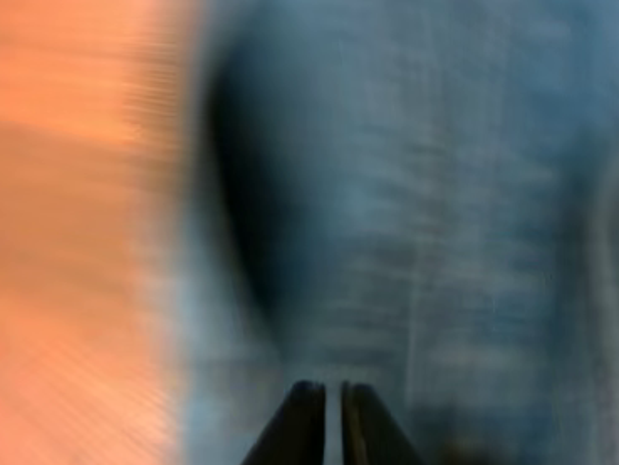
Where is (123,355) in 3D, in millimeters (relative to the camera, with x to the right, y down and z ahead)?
(-101, 67, 305)

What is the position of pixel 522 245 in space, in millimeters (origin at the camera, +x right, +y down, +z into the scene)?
(71, 4, 179)

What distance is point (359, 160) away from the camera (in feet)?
0.696

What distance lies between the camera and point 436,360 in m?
0.199

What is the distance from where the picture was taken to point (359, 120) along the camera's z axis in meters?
0.211

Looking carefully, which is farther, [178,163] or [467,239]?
[178,163]

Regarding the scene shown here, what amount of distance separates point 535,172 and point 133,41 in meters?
0.217

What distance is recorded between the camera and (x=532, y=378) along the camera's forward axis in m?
0.179

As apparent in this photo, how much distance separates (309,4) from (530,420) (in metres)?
0.179

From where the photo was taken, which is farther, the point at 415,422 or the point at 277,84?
the point at 277,84

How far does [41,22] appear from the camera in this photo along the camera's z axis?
331 mm

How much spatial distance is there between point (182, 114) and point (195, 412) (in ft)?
0.483

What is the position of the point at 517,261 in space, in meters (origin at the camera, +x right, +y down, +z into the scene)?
(0.070, 0.009, 0.180)

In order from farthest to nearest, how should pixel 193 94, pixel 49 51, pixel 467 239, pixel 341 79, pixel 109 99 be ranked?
pixel 49 51 > pixel 109 99 > pixel 193 94 > pixel 341 79 > pixel 467 239

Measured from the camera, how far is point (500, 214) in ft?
0.597

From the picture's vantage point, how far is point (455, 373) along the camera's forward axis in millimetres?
195

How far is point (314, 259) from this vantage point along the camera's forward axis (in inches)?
8.98

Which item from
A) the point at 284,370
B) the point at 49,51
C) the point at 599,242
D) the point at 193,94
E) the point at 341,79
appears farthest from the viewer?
the point at 49,51

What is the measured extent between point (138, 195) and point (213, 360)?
3.74 inches

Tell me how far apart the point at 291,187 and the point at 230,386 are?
101 millimetres

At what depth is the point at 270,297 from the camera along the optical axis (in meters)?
0.243

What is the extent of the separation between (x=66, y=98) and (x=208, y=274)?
0.486ft
